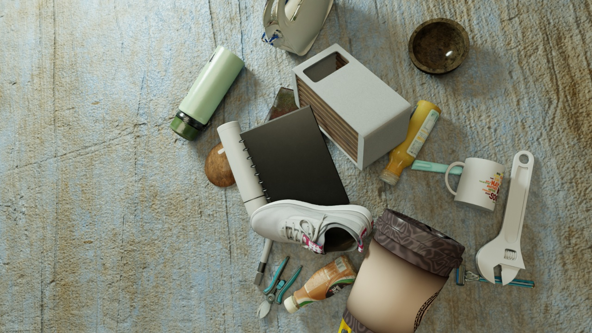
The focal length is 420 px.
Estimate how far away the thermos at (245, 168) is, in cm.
96.1
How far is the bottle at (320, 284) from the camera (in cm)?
89.3
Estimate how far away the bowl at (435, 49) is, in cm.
90.7
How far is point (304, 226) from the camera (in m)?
0.824
